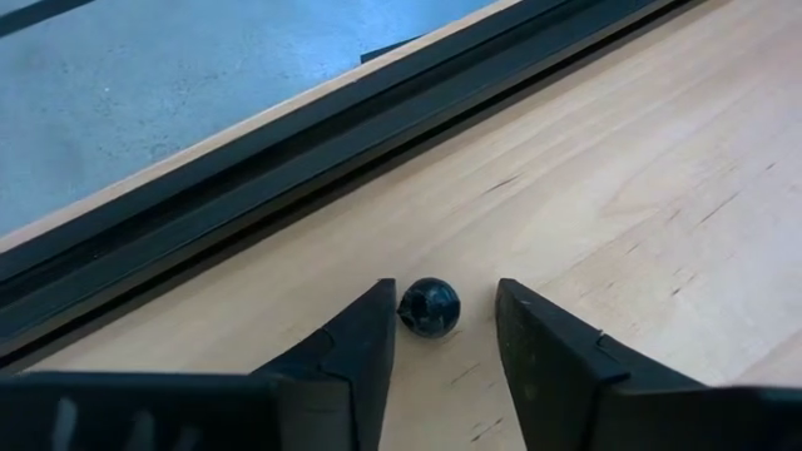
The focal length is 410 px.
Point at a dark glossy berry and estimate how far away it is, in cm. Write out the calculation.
Position in the image: (427, 307)
Edges: (409, 329), (452, 286)
Span in the image = √((452 − 409)² + (329 − 286)²) = 61 px
True span ≈ 1.5 cm
Depth = focal length × true span ÷ span in the image = 410 × 1.5 ÷ 61 = 10.1 cm
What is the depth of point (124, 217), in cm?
9.6
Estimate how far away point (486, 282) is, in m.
0.109
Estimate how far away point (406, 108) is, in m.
0.109
